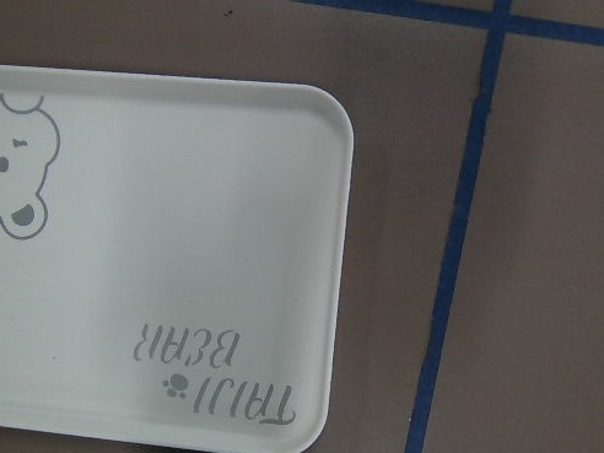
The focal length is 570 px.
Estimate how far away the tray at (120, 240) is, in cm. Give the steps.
True size: about 22.5 cm
Edges: (104, 437), (127, 74)
Size in pixels = sqrt((127 - 104)^2 + (437 - 74)^2) = 364 px
Depth = focal length * true size / size in pixels = 570 * 22.5 / 364 = 35.2 cm
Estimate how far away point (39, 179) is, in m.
0.357
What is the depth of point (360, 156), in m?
0.340
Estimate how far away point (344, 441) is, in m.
0.348
